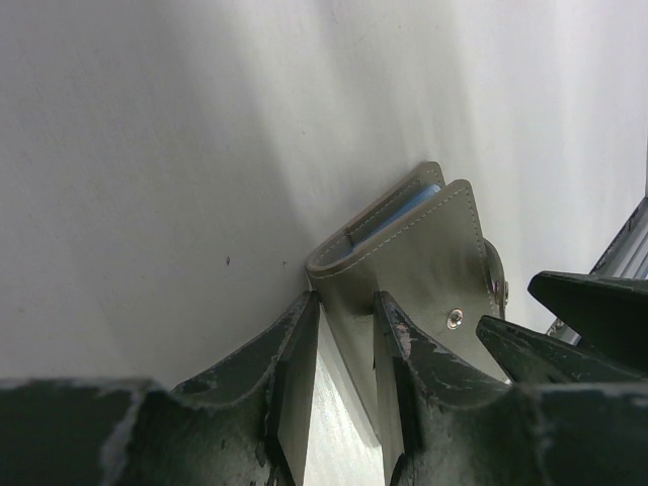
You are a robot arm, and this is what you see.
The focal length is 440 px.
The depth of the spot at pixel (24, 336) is 10 centimetres.
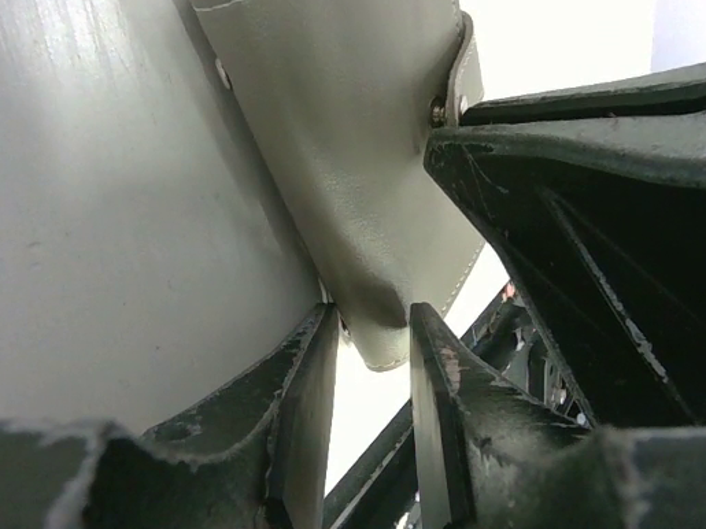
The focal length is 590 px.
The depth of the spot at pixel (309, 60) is 11 centimetres.
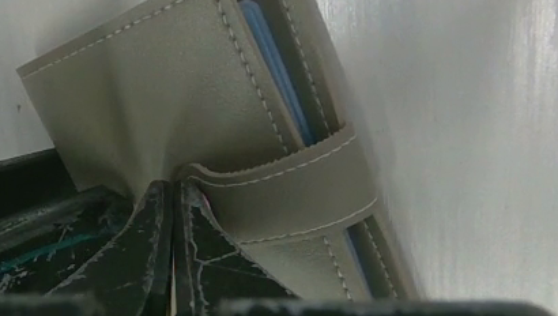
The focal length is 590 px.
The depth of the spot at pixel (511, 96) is 13 centimetres.
